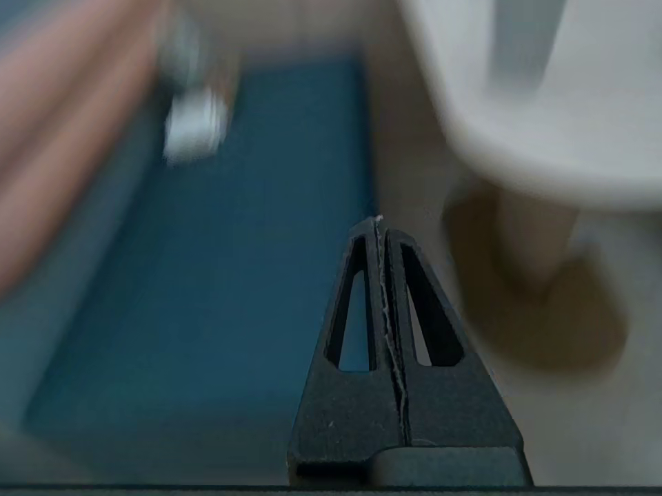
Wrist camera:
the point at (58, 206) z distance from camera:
70cm
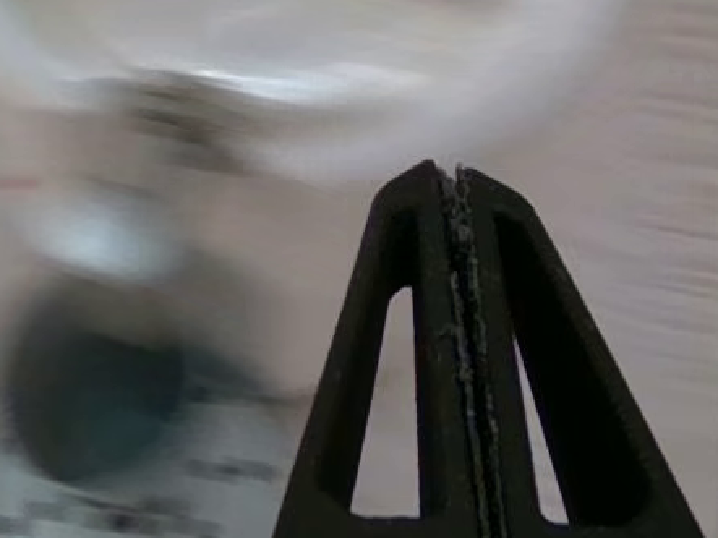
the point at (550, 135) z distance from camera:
58cm
